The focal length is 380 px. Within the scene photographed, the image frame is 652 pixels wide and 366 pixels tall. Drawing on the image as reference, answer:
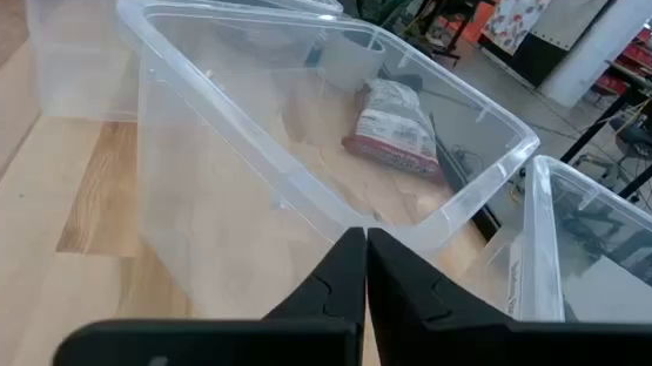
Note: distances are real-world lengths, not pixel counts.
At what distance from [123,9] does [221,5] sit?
70 millimetres

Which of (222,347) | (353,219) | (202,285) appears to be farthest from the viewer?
(202,285)

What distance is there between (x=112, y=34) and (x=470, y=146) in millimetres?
309

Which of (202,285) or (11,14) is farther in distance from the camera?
(11,14)

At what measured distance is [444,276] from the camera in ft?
0.244

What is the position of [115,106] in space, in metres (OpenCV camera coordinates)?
(-0.182, -0.067, 0.329)

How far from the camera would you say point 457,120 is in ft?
1.116

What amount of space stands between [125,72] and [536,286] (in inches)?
12.93

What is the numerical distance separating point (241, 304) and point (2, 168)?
185 mm

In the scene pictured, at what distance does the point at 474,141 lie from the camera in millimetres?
336

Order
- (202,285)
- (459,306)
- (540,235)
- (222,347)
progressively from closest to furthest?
1. (222,347)
2. (459,306)
3. (540,235)
4. (202,285)

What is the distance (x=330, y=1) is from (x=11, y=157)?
0.940 feet

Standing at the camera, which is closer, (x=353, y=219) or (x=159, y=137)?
(x=353, y=219)

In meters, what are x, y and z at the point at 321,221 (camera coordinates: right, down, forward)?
(-0.001, 0.013, 0.126)

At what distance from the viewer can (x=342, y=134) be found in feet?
1.503

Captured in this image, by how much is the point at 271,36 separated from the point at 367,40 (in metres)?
0.114

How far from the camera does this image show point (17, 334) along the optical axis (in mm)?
190

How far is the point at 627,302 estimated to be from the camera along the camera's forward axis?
279 millimetres

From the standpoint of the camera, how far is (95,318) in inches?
8.25

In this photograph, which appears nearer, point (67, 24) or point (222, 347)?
point (222, 347)

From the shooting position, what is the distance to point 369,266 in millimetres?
91

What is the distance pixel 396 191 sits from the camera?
1.425 feet

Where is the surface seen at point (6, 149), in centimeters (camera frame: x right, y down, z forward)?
(-22.5, -2.4, 26.8)
